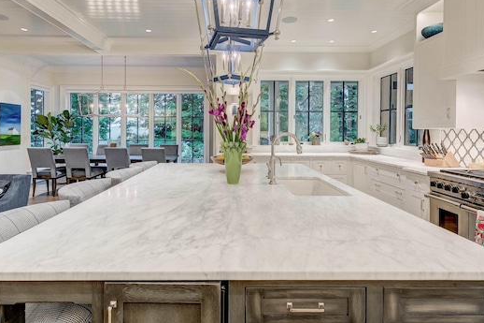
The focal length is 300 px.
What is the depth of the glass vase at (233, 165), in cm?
194.7
